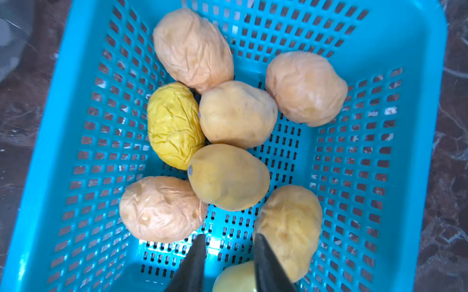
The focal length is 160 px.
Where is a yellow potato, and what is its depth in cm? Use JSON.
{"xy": [174, 130], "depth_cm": 16.0}
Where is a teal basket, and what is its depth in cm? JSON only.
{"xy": [359, 159], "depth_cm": 15.4}
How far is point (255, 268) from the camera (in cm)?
8.7
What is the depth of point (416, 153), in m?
0.119
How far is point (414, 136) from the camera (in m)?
0.121
